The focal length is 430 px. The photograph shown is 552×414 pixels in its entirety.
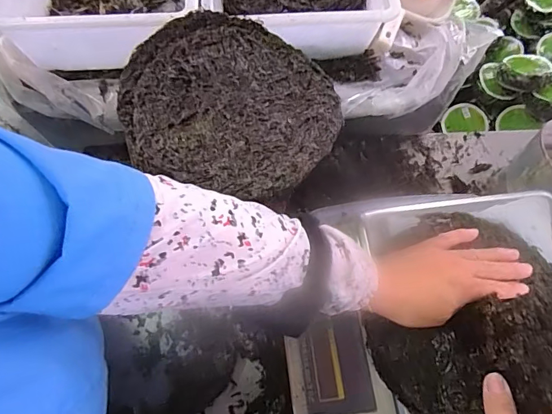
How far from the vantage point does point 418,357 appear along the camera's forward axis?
39.9cm

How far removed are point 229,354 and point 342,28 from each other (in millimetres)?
527

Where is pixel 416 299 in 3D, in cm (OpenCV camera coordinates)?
(12.0, 7.8, 36.7)

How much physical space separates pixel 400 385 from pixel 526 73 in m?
1.391

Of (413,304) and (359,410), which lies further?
(359,410)

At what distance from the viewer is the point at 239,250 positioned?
28.6cm

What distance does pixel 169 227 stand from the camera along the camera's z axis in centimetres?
26.0

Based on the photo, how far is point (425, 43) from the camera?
2.312 ft

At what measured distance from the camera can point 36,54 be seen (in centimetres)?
61.9

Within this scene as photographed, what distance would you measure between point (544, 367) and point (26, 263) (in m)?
0.347

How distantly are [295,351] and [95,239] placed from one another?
33.9cm

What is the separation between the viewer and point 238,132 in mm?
422

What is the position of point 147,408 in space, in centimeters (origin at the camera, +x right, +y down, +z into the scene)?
(-19.1, 30.1, 66.5)

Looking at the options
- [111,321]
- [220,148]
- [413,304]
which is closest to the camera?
[413,304]

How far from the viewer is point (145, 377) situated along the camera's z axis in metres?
0.677

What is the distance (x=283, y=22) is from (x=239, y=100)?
0.211 metres

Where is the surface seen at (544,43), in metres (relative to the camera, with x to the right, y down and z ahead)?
(1.012, -0.617, 1.565)

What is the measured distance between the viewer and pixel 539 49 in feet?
5.143

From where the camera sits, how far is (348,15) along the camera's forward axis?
0.595 meters

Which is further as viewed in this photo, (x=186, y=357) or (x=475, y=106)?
(x=475, y=106)

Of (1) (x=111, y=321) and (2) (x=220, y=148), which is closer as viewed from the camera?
(2) (x=220, y=148)

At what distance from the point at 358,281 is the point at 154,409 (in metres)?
0.475

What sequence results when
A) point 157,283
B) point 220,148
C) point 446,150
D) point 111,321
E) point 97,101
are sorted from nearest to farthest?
point 157,283
point 220,148
point 97,101
point 111,321
point 446,150
